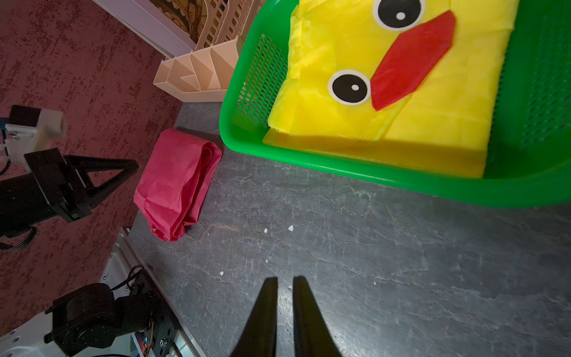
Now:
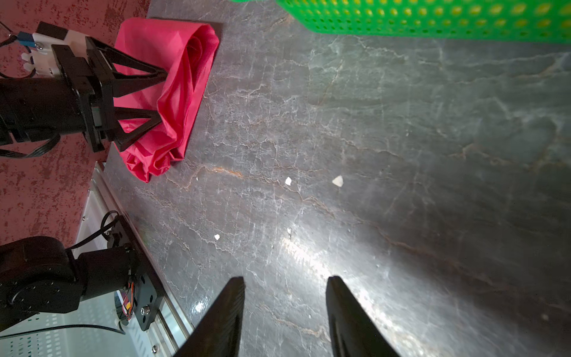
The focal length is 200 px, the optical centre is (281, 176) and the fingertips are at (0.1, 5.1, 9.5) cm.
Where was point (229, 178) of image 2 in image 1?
[230, 231]
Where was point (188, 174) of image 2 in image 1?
[201, 231]
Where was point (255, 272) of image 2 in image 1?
[246, 293]
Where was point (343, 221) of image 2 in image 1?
[294, 251]
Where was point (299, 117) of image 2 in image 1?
[270, 193]
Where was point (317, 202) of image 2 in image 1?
[281, 241]
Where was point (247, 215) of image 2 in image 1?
[242, 255]
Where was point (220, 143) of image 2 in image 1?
[225, 209]
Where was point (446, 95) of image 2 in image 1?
[333, 183]
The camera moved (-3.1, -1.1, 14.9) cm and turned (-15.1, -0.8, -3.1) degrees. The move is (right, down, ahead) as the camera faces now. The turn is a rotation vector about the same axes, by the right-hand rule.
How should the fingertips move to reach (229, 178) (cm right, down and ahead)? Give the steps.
Match in image 1: (230, 231)
Lens distortion: small
Corrected for the turn = (230, 231) rotated by (15.1, 0.8, 3.1) degrees = (233, 174)
Shift in x = 233 − 229 = 4 px, too small to triangulate
Depth ≈ 24.2 cm
Right of the camera = (x − centre x) × depth / focal length = (229 − 281) × 24.2 / 200 = -6.3 cm
Down from the camera = (y − centre y) × depth / focal length = (178 − 176) × 24.2 / 200 = 0.2 cm
Offset = (right, down, depth) − fingertips = (-6.3, 0.2, 24.2) − (0.1, 5.1, 9.5) = (-6.4, -4.9, 14.7) cm
Between the fingers? no
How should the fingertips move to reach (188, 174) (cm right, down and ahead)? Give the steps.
Match in image 1: (201, 231)
Lens distortion: small
Corrected for the turn = (201, 231) rotated by (15.1, 0.8, 3.1) degrees = (205, 173)
Shift in x = 205 − 188 = 17 px
Pixels from centre = 205 − 281 = -76 px
Depth = (focal length × move right − pixels from centre × move ahead) / shift = (200 × (-3.1) − (-76) × 14.9) / 17 = (-620 − (-1132.4)) / 17 = 512.4 / 17 = 30.1 cm
Right of the camera ≈ -14.1 cm
Down from the camera ≈ -0.3 cm
Offset = (right, down, depth) − fingertips = (-14.1, -0.3, 30.1) − (0.1, 5.1, 9.5) = (-14.2, -5.4, 20.6) cm
Between the fingers? no
